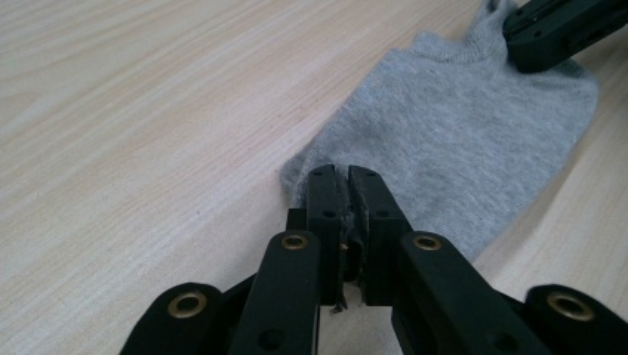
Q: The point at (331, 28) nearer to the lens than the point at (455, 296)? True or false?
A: false
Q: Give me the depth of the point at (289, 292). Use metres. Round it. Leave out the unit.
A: 0.06
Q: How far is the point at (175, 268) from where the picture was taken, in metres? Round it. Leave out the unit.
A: 0.11
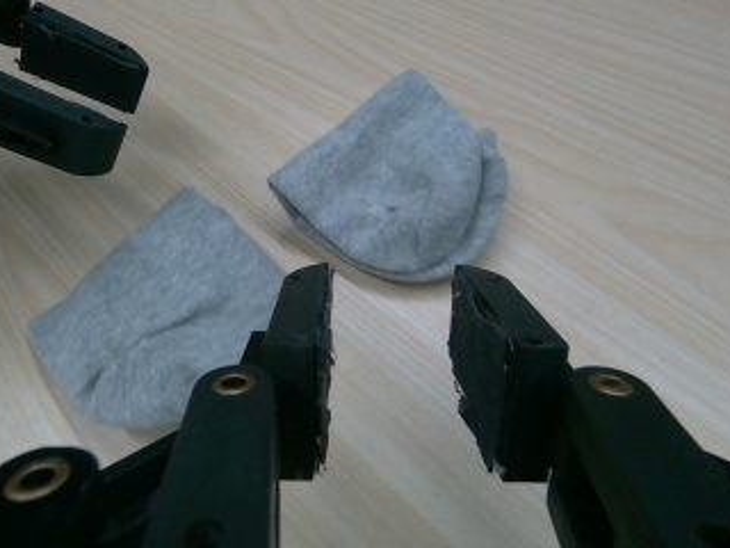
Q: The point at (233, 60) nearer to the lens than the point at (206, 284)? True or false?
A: false
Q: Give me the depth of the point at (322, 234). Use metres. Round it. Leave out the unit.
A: 0.19
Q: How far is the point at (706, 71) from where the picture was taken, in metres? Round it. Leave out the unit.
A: 0.25
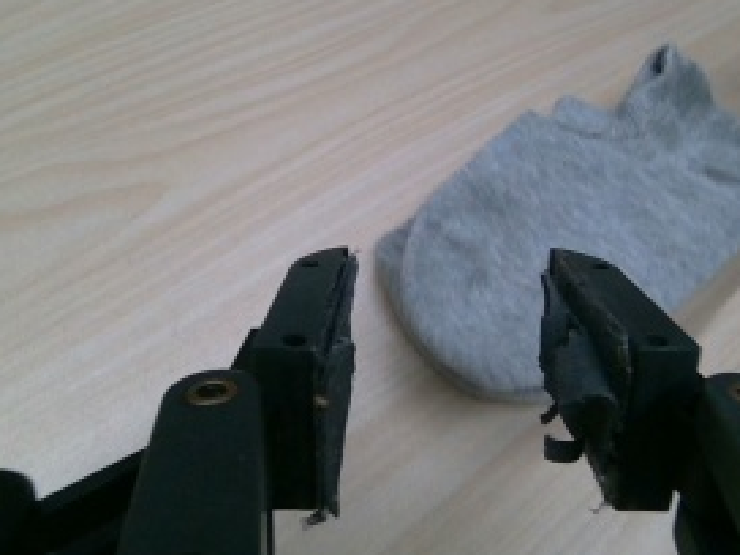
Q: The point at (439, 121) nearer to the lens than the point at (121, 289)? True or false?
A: false
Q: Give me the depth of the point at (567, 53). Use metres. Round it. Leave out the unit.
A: 0.26
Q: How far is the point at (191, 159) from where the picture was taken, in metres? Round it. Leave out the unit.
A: 0.21
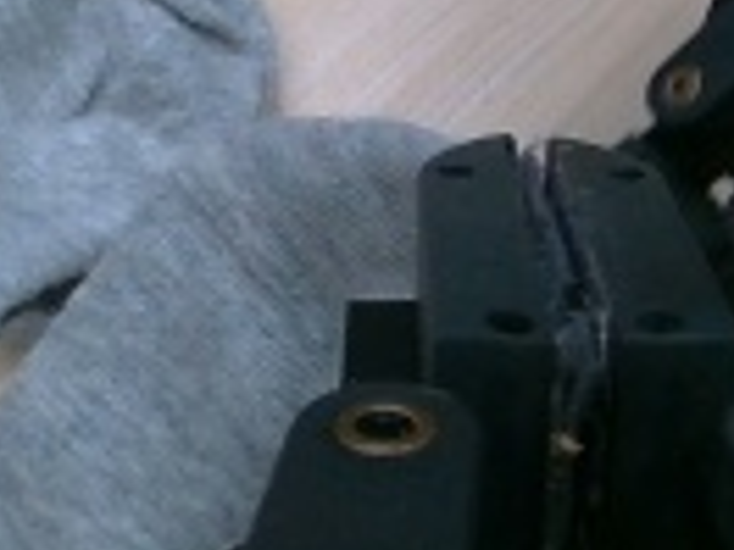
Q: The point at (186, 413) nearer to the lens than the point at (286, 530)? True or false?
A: false
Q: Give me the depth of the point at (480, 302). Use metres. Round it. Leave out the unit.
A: 0.08
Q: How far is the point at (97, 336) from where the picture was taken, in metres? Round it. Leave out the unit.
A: 0.16
